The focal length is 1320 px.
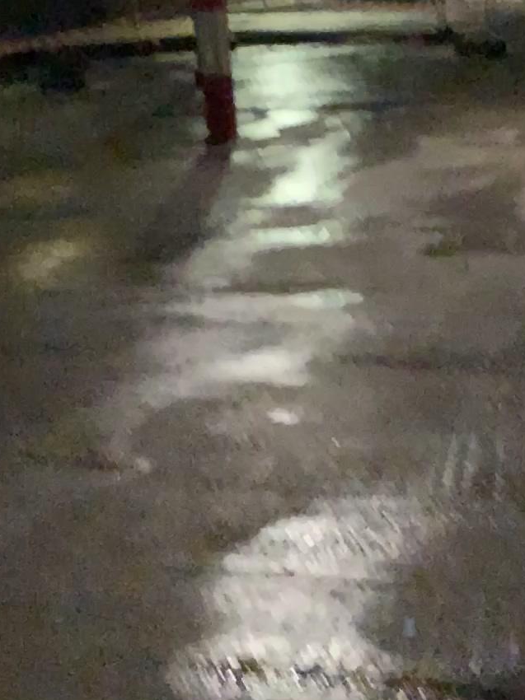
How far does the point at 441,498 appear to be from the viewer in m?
3.39

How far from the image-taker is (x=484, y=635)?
2.74 meters

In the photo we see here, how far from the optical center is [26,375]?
183 inches

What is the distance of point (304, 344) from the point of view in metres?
4.74

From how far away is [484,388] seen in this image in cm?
418

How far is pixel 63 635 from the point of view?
2885 mm

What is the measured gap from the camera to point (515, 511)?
329 centimetres

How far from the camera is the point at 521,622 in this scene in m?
2.77

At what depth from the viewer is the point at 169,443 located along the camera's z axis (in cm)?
391
